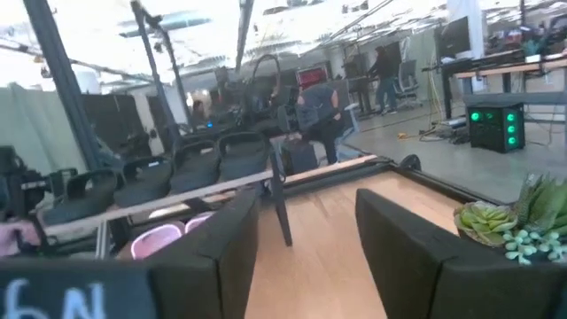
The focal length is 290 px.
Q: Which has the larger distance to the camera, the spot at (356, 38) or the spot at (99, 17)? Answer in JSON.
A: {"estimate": "spot at (356, 38)"}
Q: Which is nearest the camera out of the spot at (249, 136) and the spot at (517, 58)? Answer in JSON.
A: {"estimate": "spot at (249, 136)"}
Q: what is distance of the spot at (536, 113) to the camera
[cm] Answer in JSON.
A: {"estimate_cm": 304}
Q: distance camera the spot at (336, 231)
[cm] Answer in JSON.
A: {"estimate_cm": 54}
